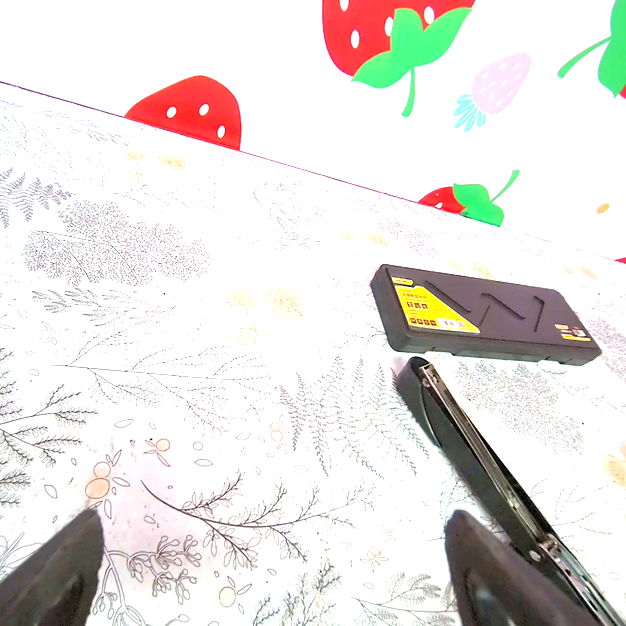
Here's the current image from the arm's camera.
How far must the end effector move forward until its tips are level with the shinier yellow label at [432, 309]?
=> 0.249 metres
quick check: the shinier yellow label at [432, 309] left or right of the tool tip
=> right
